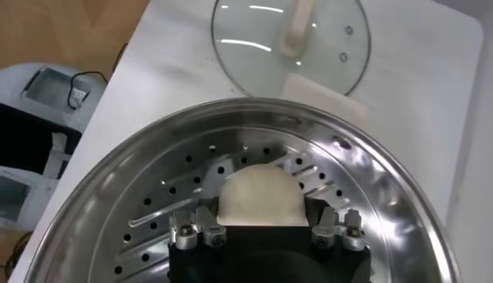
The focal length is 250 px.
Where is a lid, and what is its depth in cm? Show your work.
Pixel: (280, 38)
Edge pixels: (216, 48), (369, 48)
Span in the image = 369 − 216 = 153 px
Physical span ≈ 27.5 cm
Distance from the camera = focal length × physical span ÷ span in the image = 250 × 27.5 ÷ 153 = 44.9 cm
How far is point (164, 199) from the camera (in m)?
0.24
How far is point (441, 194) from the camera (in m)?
0.43
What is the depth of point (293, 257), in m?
0.13
